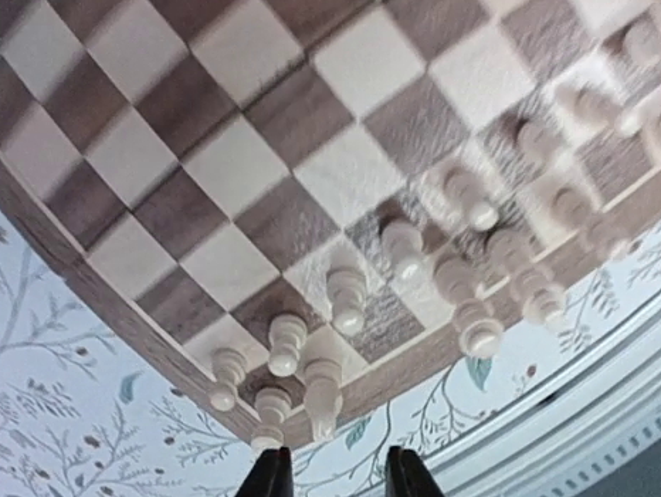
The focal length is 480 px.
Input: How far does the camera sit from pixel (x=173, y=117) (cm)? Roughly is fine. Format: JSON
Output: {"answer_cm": 16}
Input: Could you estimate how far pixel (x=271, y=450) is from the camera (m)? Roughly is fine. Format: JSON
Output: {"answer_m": 0.09}
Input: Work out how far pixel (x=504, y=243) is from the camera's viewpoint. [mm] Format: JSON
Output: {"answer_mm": 178}
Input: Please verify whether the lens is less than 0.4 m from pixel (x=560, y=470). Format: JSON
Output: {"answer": true}
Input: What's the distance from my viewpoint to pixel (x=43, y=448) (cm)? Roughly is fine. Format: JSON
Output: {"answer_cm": 29}
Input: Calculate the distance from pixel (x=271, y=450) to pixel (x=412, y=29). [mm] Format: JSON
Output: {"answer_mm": 135}
